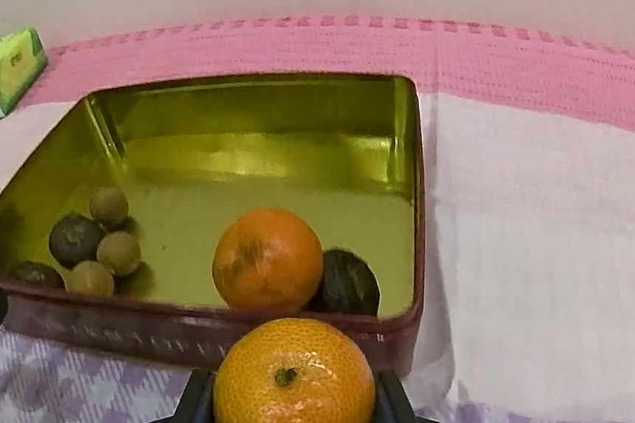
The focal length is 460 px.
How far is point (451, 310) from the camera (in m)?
0.207
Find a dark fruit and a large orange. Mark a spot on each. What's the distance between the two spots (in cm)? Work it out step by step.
Dark fruit: at (75, 235), depth ≈ 24.0 cm
Large orange: at (293, 389), depth ≈ 9.9 cm
Difference in the image plane ≈ 13.2 cm
Depth difference = 24.0 - 9.9 = 14.1 cm
Straight-line distance = √(difference in the image plane² + depth difference²) = √(13.2² + 14.1²) = 19.3 cm
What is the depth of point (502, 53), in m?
0.364
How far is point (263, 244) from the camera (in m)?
0.161
